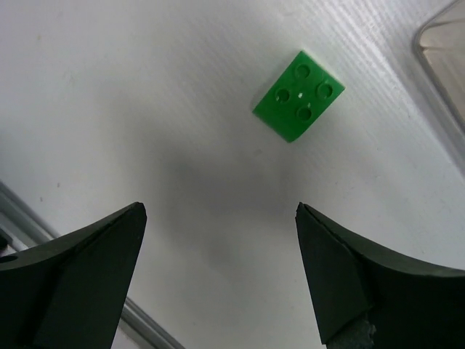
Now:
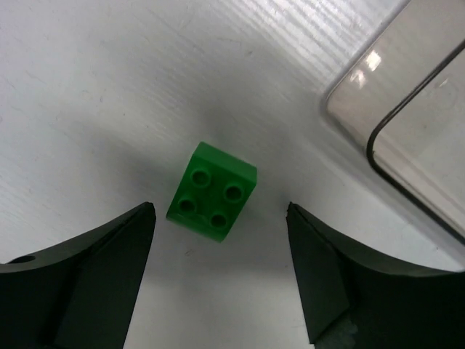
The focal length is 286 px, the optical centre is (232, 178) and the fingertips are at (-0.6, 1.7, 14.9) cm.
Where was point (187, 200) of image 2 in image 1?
[283, 90]
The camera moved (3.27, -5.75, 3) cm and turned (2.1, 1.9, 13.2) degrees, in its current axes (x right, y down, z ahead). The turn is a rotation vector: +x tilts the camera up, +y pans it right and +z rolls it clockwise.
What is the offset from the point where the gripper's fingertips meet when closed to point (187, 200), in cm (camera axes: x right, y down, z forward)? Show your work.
Match in image 1: (283, 90)
Lens distortion: small
Without the rotation = (283, 90) rotated by (-2.1, -1.9, -13.2) degrees = (253, 94)
Shift in y = 94 - 200 = -106 px
Pixels from centre = 94 - 178 = -84 px
Depth = (focal length × move down - pixels from centre × move ahead) / shift = (286 × (-5.75) - (-84) × 3) / (-106) = (-1644.5 - (-252)) / (-106) = -1392.5 / (-106) = 13.1 cm
Right of the camera = (x - centre x) × depth / focal length = (187 - 232) × 13.1 / 286 = -2.1 cm
Down from the camera = (y - centre y) × depth / focal length = (200 - 178) × 13.1 / 286 = 1.0 cm
Offset = (right, down, depth) - fingertips = (-2.1, 1.0, 13.1) - (-0.6, 1.7, 14.9) = (-1.5, -0.7, -1.8) cm
Between the fingers? no
